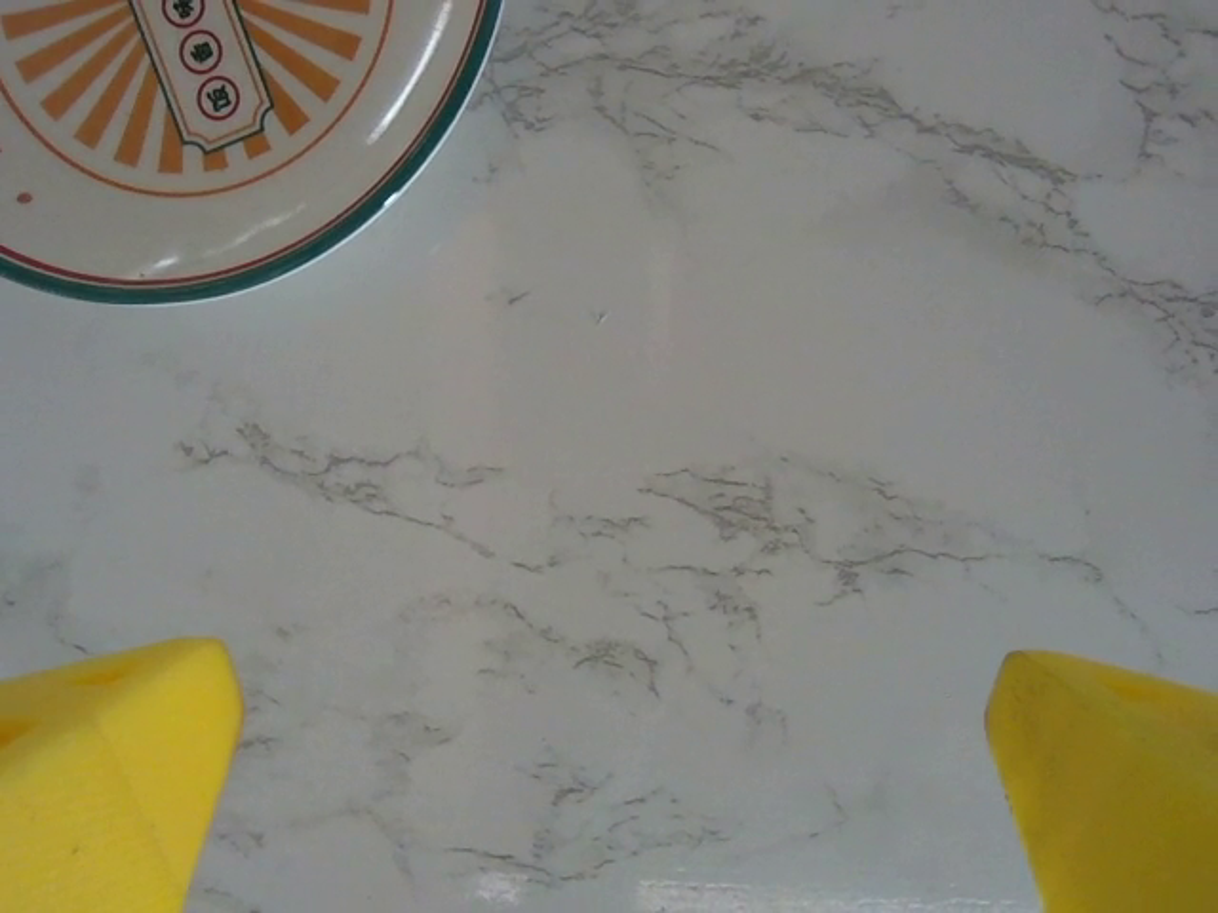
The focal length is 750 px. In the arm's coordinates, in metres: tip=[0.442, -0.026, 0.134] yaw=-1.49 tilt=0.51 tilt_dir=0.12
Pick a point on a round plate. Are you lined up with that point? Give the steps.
Round plate: pixel (196, 143)
Spot straight below the gripper: (625, 553)
Gap right in the picture ~ -0.126 m
Gap up in the picture ~ 0.119 m
Picture right, in the arm's axes = (cos(yaw), sin(yaw)) = (cos(-1.49), sin(-1.49)) = (0.081, -0.997)
Picture up, in the arm's axes = (-sin(yaw), cos(yaw)) = (0.997, 0.081)
Move = gap right * picture right + gap up * picture up = -0.126 * (0.081, -0.997) + 0.119 * (0.997, 0.081) = (0.108, 0.135) m
Goal = tip + move = (0.442, -0.026) + (0.108, 0.135) = (0.550, 0.109) m
Distance to move = sqrt(0.108**2 + 0.135**2) = 0.173 m
Lined up (within 0.02 m)? 0.173 >= 0.02, so no
